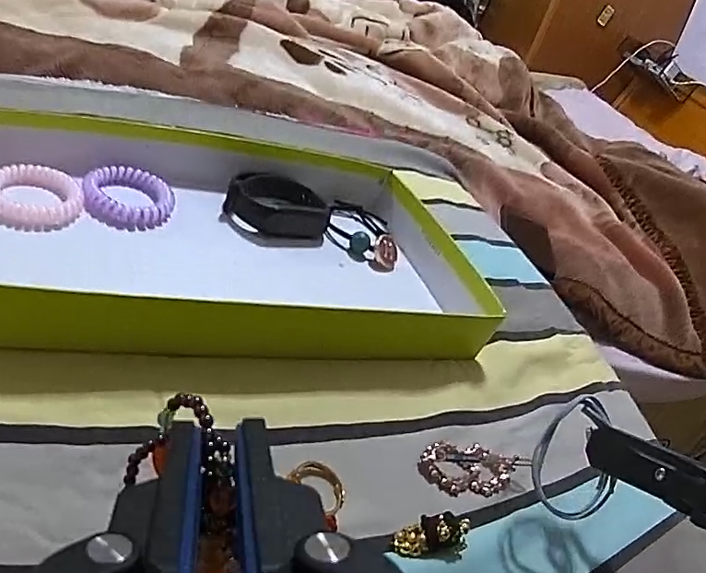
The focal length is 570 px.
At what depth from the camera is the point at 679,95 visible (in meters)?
1.610

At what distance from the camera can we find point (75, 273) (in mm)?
230

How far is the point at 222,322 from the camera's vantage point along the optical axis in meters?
0.216

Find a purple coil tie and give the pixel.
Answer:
(128, 197)

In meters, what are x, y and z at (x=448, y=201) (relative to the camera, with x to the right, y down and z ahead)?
(0.084, -0.072, 0.485)

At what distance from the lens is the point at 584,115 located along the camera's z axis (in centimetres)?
158.5

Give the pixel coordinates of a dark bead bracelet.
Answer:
(219, 459)

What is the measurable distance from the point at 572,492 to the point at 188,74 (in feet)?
2.052

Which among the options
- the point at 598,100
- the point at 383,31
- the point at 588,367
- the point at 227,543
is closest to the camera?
the point at 227,543

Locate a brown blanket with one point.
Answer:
(315, 45)

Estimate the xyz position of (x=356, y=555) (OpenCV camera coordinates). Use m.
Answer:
(0.002, 0.037, 0.074)

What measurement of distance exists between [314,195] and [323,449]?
183 mm

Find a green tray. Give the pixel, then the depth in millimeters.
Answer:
(205, 321), 212 millimeters

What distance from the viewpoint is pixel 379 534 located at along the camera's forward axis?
0.652ft

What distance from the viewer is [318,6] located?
1261 millimetres

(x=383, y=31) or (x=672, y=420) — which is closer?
(x=672, y=420)

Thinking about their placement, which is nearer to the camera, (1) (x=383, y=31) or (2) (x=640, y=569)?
(2) (x=640, y=569)

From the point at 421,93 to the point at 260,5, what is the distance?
376mm

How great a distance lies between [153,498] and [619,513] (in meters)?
0.275

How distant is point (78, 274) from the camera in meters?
0.230

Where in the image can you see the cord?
(573, 469)

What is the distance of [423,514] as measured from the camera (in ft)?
0.708

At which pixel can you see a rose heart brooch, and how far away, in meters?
(467,469), 0.246 meters
